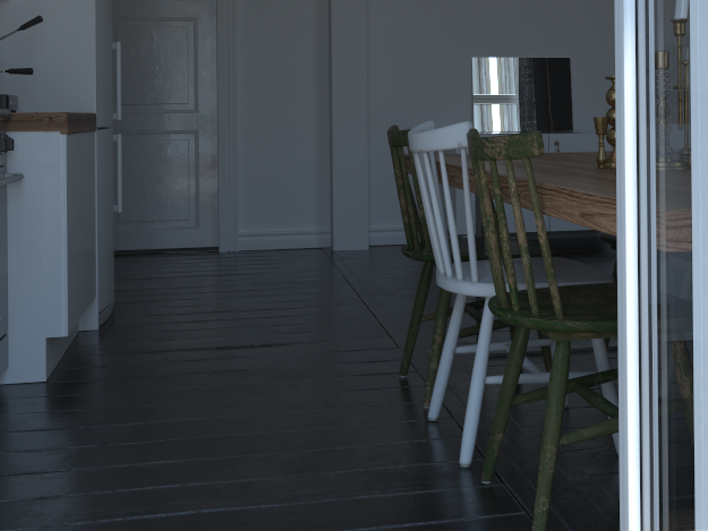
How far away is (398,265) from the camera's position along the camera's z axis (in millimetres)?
5756

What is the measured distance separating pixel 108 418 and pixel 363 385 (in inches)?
30.4

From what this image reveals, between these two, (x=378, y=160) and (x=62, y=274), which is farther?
(x=378, y=160)

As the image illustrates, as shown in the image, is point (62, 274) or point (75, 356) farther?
point (75, 356)

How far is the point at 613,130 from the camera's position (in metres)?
2.61

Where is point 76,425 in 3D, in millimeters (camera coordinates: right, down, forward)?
(-768, 434, 2970)

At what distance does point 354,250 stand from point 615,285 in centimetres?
405

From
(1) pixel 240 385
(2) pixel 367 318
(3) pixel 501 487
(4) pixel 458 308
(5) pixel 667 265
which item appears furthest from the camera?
(5) pixel 667 265

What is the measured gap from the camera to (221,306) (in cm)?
466

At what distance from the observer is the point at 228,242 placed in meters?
6.48

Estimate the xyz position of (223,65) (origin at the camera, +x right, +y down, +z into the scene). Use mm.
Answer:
(-829, -1266, 6305)

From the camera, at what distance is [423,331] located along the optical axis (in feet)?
13.2

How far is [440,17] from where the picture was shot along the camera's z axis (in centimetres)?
647

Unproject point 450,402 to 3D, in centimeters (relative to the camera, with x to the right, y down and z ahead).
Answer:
(29, 40, 305)

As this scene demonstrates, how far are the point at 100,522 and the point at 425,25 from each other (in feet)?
15.7

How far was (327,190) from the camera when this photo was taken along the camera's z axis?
6539 millimetres

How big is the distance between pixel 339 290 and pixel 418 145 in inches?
99.5

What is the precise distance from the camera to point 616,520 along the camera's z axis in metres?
2.16

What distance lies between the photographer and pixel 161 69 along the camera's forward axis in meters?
6.34

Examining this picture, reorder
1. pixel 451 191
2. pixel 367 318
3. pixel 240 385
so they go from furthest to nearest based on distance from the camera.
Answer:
pixel 451 191 → pixel 367 318 → pixel 240 385

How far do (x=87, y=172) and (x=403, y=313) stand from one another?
1.43 metres

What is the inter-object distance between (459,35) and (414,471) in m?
4.51
